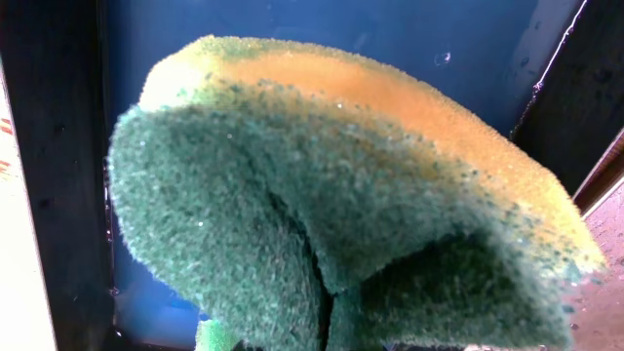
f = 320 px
Find the distance between the spot at pixel (597,51) and the camera.
=> 10.7 cm or so.
i need the depth for the spot at pixel (387,59)
=> Maybe 12.7 cm.
How far away from the viewer does the spot at pixel (71,274) sit?
=> Close to 13.9 cm.
I'd like to know the distance between the spot at pixel (54,258) and the spot at pixel (292,33).
=> ~13.1 cm
What's the z-distance of the spot at pixel (49,267) from the camera?
=> The depth is 12.4 cm.
What's the depth to the spot at pixel (409,53)?
=> 12.6 cm from the camera.
Tell me how far it is between the spot at pixel (387,59) and the spot at pixel (49,267).
=> Around 15.8 cm, point to point.
